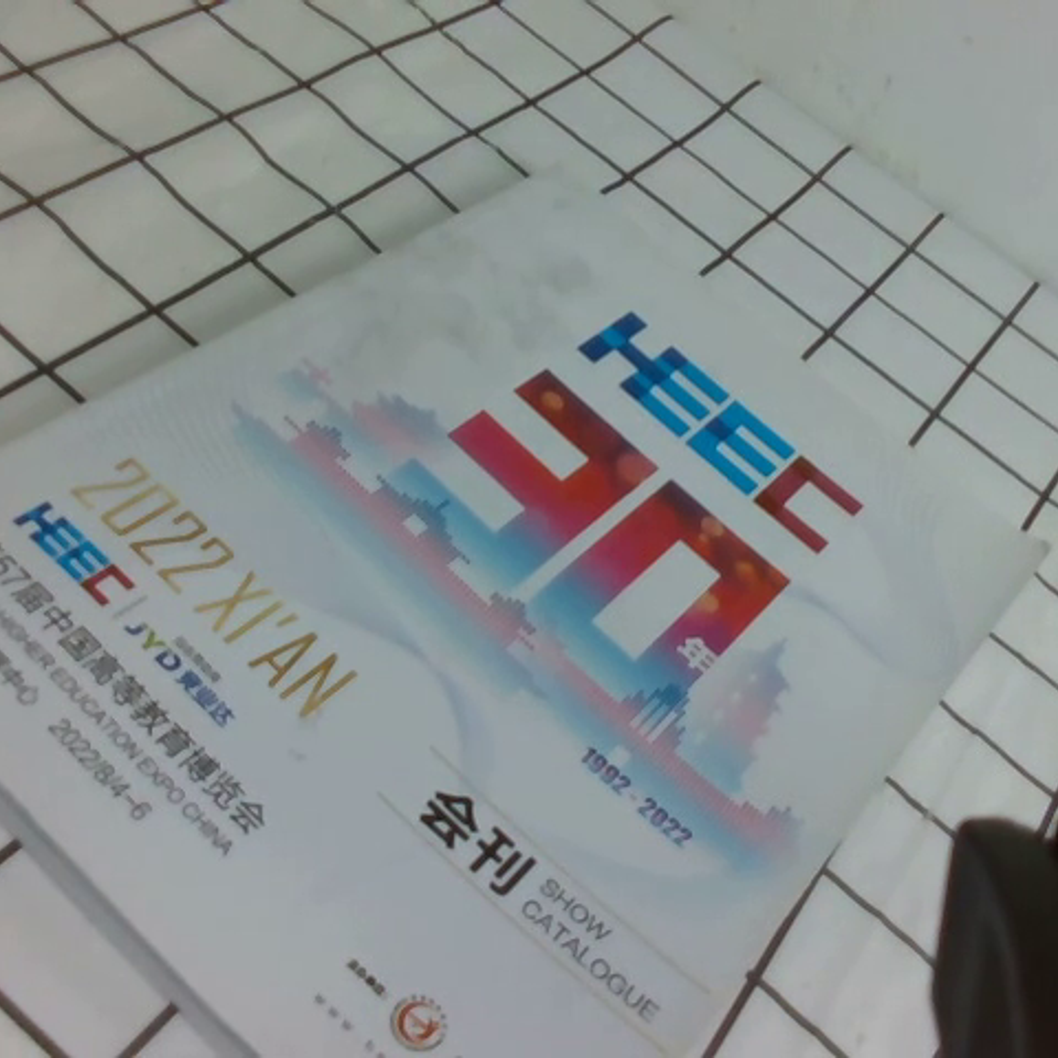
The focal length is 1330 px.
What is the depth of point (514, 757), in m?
0.332
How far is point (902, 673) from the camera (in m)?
0.398
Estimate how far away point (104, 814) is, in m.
0.288
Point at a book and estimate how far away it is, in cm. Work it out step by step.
Pixel: (452, 640)
Endpoints: (113, 393), (783, 916)
Size in the image = √((783 - 113)² + (916 - 393)²) = 850 px
True size ≈ 21.8 cm
Distance = focal length · true size / size in the image = 1330 · 21.8 / 850 = 34.1 cm
